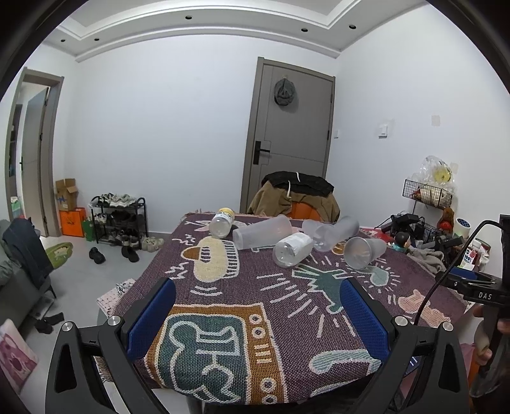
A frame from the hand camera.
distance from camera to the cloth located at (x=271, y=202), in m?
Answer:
1.325 metres
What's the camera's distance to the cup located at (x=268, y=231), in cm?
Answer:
53.2 centimetres
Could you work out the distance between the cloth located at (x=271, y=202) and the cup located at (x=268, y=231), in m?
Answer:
0.812 metres
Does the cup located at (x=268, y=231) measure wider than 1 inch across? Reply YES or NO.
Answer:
YES
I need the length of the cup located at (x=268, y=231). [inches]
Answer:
6.5 inches
